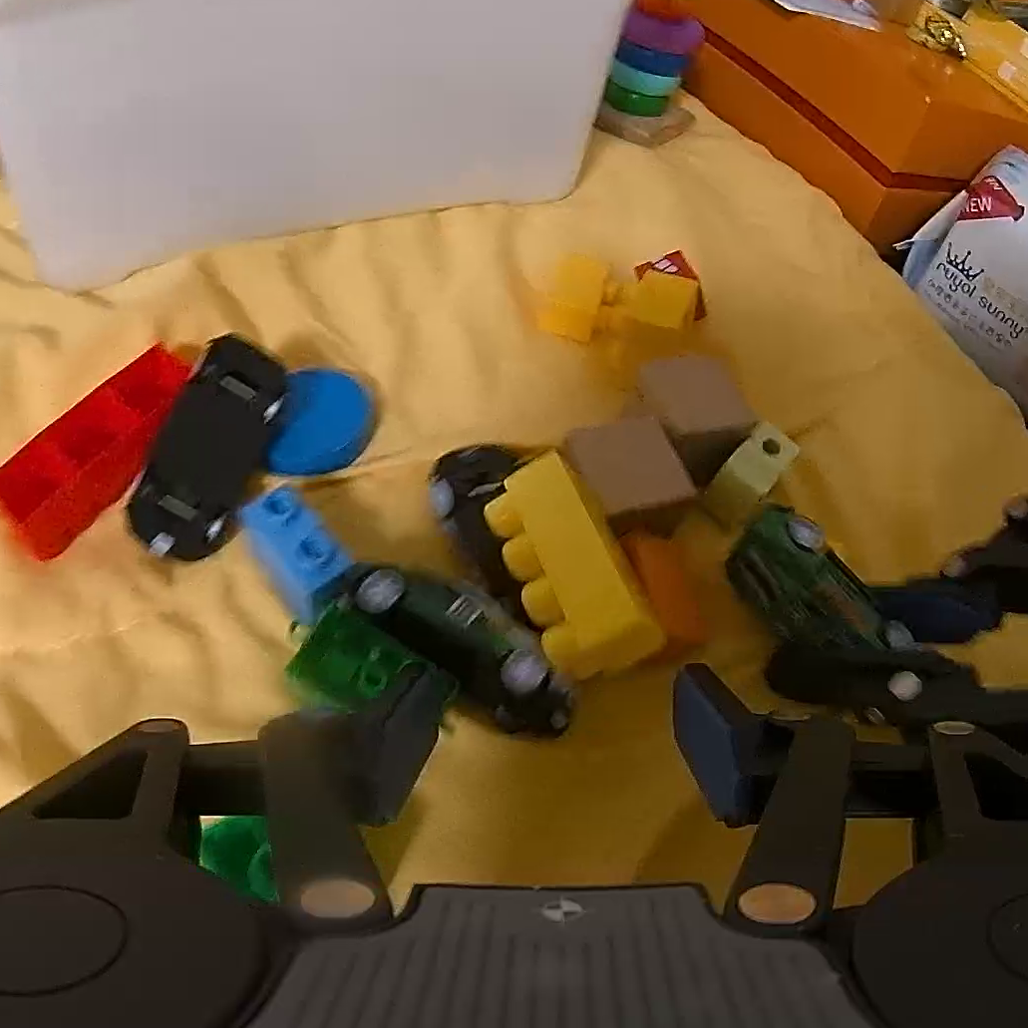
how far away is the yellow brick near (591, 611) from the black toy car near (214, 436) A string stretched from the black toy car near (214, 436) to the yellow brick near (591, 611) would measure 4.3 inches.
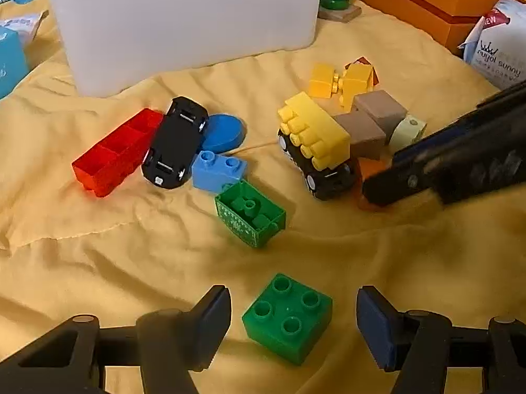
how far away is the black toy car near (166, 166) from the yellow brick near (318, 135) A string stretched from the yellow brick near (318, 135) to the black toy car near (166, 166) would measure 3.7 inches.
